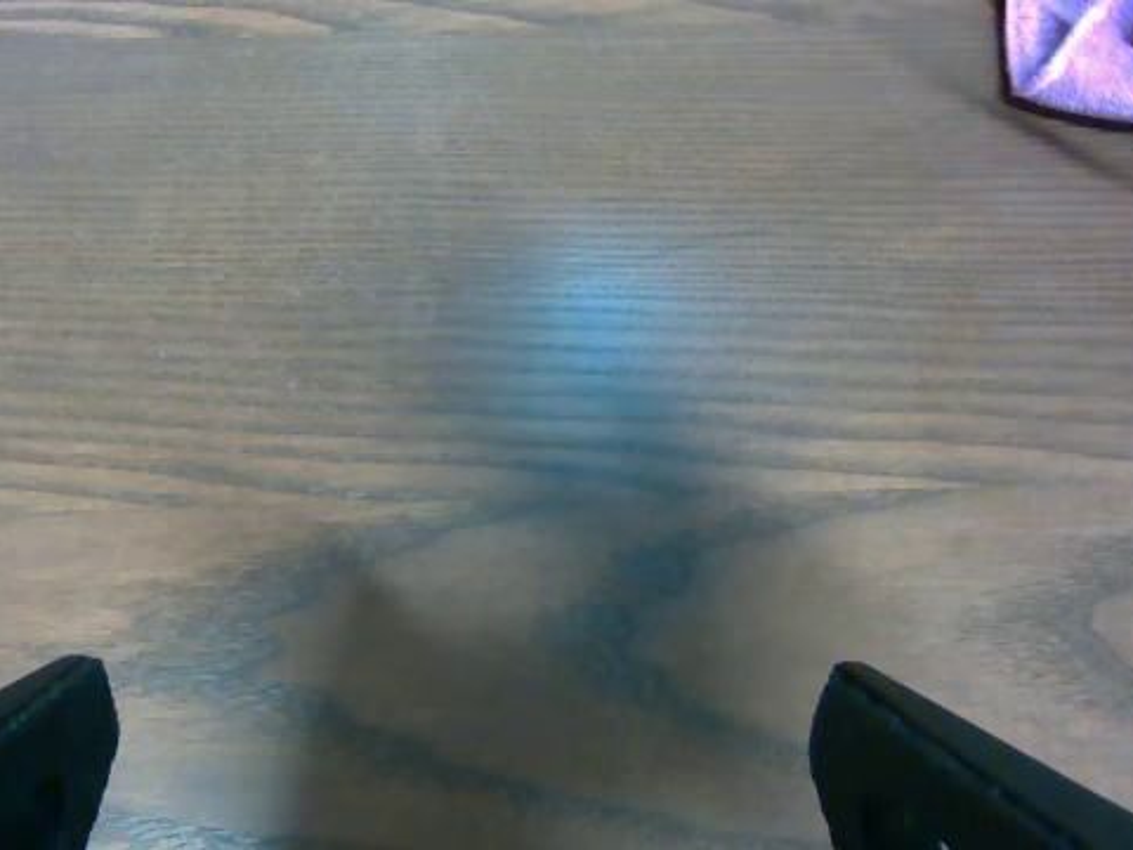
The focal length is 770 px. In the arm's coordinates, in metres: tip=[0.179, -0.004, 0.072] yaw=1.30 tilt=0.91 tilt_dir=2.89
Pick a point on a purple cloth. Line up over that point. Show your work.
Purple cloth: pixel (1082, 67)
Spot straight below the gripper: (456, 745)
Gap right in the image ≈ 0.204 m
Gap up in the image ≈ 0.209 m
Image right, in the arm's axes = (cos(yaw), sin(yaw)) = (cos(1.30), sin(1.30)) = (0.267, 0.964)
Image up, in the arm's axes = (-sin(yaw), cos(yaw)) = (-0.964, 0.267)
Move = gap right × image right + gap up × image up = 0.204 × (0.267, 0.964) + 0.209 × (-0.964, 0.267) = (-0.147, 0.252) m
Goal = tip + move = (0.179, -0.004) + (-0.147, 0.252) = (0.032, 0.248) m
Distance to move = √((-0.147)² + 0.252²) = 0.292 m
Lined up before the move (within 0.02 m)? 0.292 ≥ 0.02, so no
